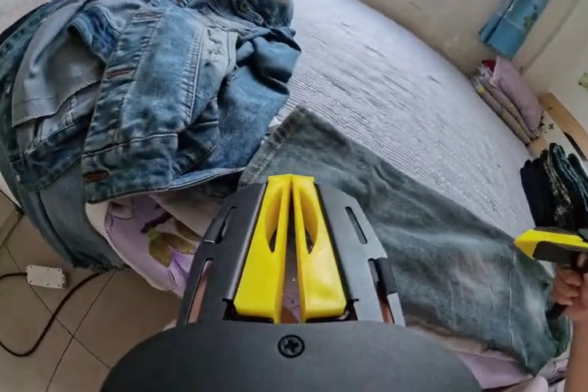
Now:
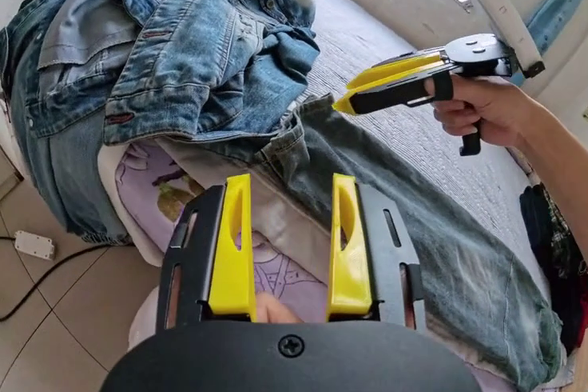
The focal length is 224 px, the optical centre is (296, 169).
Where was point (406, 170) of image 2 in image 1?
[398, 179]
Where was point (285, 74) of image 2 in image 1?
[264, 86]
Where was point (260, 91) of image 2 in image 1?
[237, 114]
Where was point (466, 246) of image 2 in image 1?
[466, 246]
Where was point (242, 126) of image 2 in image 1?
[221, 158]
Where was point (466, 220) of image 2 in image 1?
[465, 219]
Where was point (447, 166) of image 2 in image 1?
[443, 155]
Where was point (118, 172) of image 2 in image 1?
[107, 223]
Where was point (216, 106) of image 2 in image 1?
[192, 142]
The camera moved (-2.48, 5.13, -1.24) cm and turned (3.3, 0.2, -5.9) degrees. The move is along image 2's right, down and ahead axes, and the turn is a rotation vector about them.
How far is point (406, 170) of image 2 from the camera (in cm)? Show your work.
Same point in image 1: (398, 179)
Lens distortion: too large to triangulate
Estimated depth ~ 37.1 cm
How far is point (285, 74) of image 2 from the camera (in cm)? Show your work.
Same point in image 1: (264, 86)
Lens distortion: small
Without the rotation = (264, 86) rotated by (-3.3, -0.2, 5.9) degrees = (272, 98)
Shift in y = 98 - 74 = 24 px
Pixels from centre = 98 - 169 = -71 px
Depth = (focal length * move down - pixels from centre * move ahead) / shift = (224 * 5.13 - (-71) * (-1.24)) / 24 = (1149.12 - 88.04) / 24 = 1061.08 / 24 = 44.2 cm
